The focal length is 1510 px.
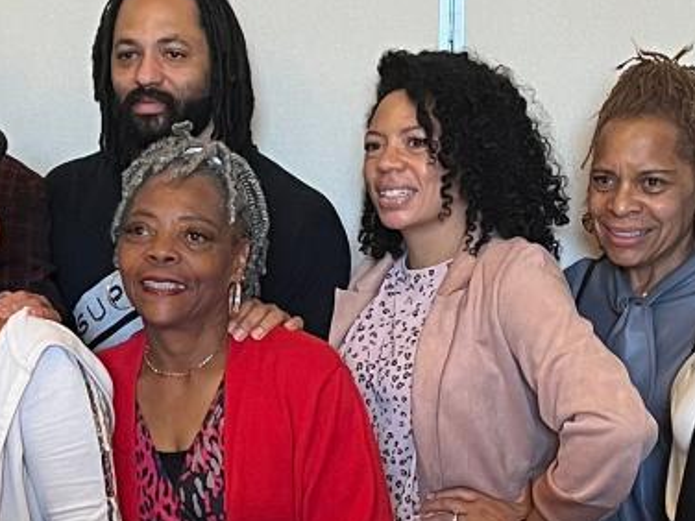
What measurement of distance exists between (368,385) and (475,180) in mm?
391

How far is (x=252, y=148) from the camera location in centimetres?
300

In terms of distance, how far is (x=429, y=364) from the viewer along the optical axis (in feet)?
8.21

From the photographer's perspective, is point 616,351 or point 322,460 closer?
point 322,460

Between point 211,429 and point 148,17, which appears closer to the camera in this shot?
point 211,429

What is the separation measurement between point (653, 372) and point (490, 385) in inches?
14.1

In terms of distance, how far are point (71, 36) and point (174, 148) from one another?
51.5 inches

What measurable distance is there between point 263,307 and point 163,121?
2.08 ft

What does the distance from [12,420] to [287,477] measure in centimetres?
43

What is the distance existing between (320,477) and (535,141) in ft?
2.48

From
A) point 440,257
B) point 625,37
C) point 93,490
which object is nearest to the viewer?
point 93,490

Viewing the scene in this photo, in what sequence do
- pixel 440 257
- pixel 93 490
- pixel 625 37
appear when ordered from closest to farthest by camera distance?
pixel 93 490 < pixel 440 257 < pixel 625 37

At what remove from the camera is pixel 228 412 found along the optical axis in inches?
90.3

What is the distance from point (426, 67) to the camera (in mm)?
2611

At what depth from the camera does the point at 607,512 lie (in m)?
2.42

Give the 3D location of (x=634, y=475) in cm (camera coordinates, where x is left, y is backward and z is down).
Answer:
(-45, -240, 34)

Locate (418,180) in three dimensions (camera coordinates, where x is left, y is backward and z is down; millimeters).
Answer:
(-118, -2548, -134)

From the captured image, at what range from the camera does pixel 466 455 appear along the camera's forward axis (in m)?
2.51

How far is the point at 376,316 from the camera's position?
8.64 feet

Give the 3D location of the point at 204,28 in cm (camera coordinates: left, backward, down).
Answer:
(28, -298, -46)

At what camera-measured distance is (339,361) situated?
7.76 feet

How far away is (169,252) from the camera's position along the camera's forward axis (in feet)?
7.61
